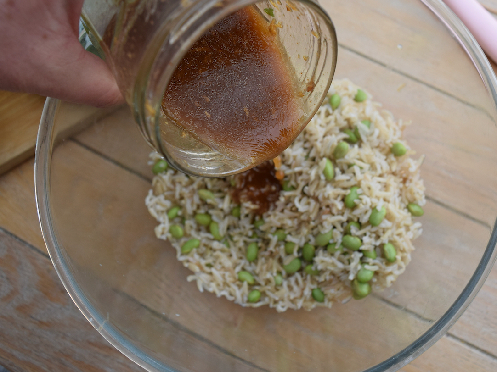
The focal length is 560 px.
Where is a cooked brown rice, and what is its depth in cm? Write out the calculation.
Location: (303, 211)
Endpoints: (181, 261), (420, 162)
Size in pixels = √((420 − 181)² + (261 − 162)²) = 259 px
Actual size ≈ 15.5 cm
Depth = focal length × actual size / size in pixels = 560 × 15.5 / 259 = 33.5 cm
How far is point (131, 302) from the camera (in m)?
0.324
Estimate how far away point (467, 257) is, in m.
0.316
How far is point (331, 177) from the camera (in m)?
0.322
